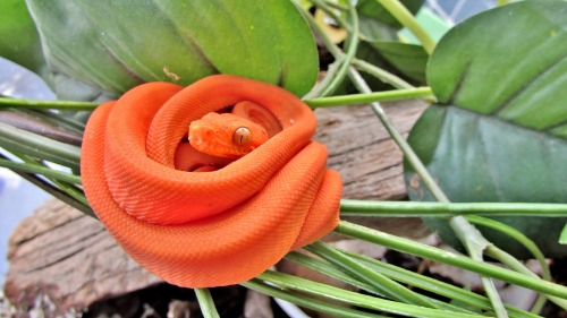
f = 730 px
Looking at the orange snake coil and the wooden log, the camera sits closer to the orange snake coil.
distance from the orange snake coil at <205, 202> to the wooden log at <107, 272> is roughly 113 mm
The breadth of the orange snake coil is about 77 mm.
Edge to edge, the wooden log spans 54 mm.
